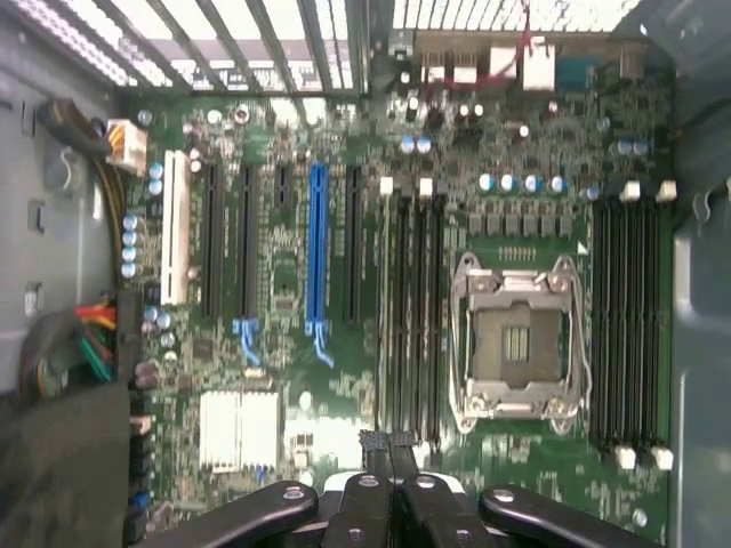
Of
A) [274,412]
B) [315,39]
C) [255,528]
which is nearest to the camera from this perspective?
[255,528]

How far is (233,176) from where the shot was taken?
0.873 feet

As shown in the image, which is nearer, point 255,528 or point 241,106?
point 255,528

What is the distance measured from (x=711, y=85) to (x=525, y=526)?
0.25 metres

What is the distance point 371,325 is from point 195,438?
0.406 ft

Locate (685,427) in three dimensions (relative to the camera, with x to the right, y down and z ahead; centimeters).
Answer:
(18.1, 8.4, 25.1)

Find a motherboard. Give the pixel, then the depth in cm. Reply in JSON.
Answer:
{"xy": [284, 377], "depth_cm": 26.4}

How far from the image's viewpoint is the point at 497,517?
95mm

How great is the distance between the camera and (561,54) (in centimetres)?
24.6

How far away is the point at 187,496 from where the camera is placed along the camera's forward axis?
263 millimetres

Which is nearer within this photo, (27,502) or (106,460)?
(27,502)

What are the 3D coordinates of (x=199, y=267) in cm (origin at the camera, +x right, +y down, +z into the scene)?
(-9.8, -0.7, 26.5)

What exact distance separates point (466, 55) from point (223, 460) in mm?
266

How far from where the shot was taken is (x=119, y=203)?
26.2 cm

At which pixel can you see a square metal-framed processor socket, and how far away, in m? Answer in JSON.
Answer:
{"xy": [521, 343], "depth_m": 0.259}

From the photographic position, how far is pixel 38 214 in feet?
0.68

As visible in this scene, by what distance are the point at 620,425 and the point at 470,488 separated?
0.09 m

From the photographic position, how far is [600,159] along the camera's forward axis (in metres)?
0.26

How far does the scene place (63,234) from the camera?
225mm
